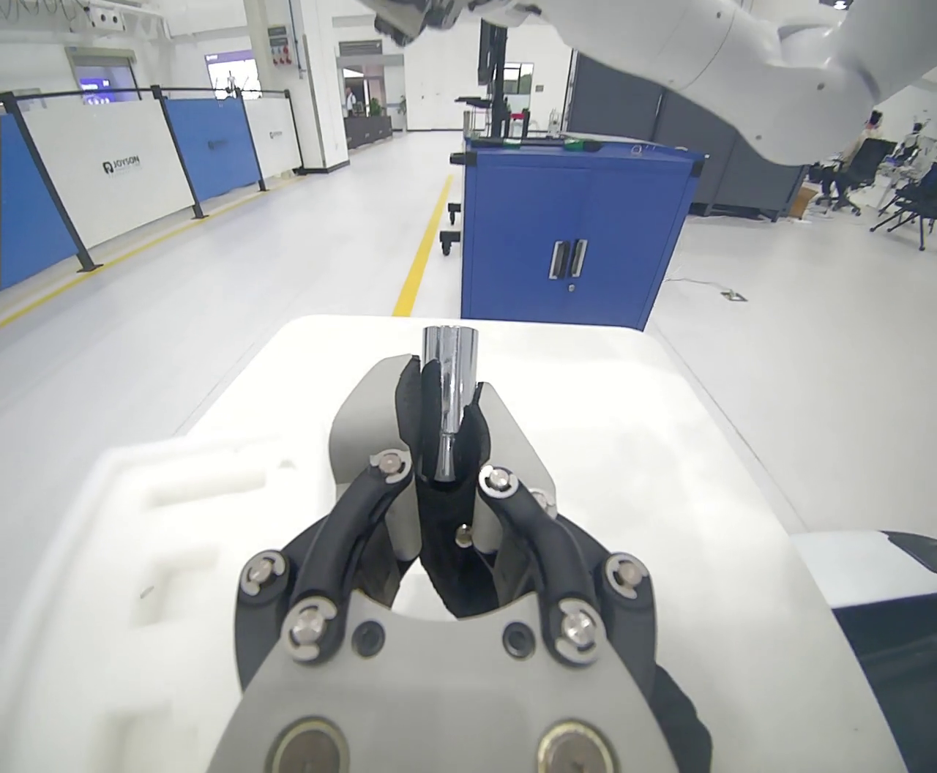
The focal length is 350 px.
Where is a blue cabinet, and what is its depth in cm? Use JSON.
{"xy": [580, 235], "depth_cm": 99.1}
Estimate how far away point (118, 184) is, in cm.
259.3
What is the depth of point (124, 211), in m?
2.68
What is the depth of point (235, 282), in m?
2.24
